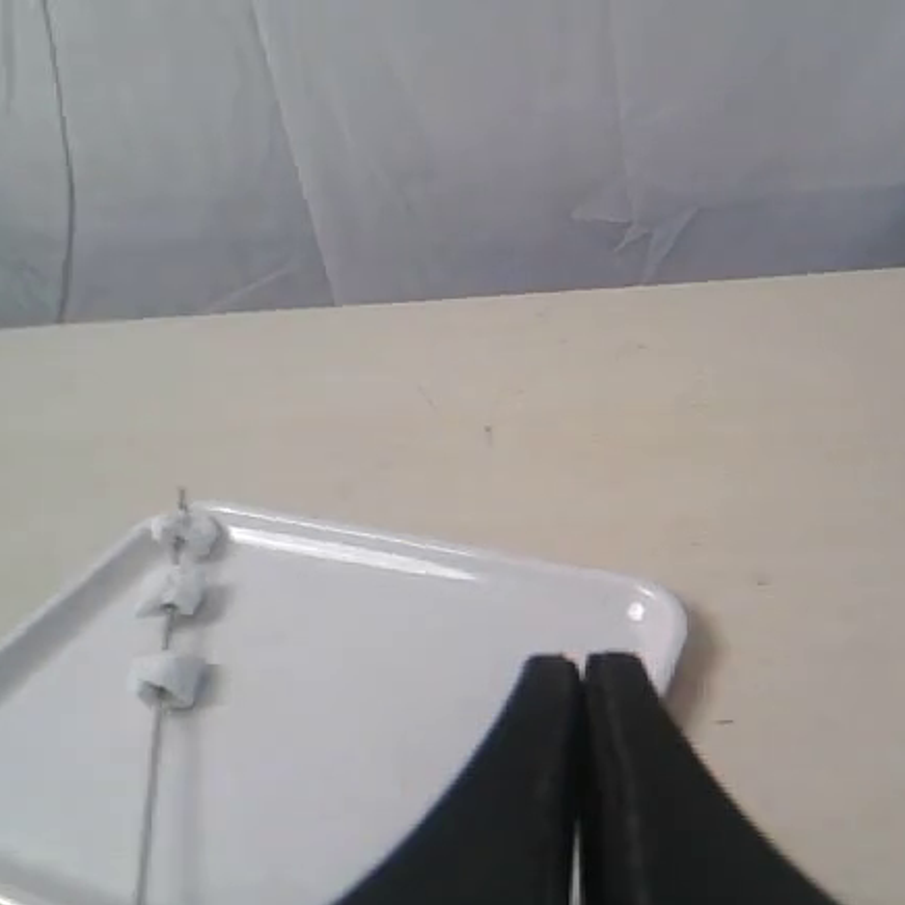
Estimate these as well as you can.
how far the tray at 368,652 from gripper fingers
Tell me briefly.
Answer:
290 millimetres in a straight line.
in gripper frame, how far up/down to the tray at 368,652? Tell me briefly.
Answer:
It's 137 millimetres down.
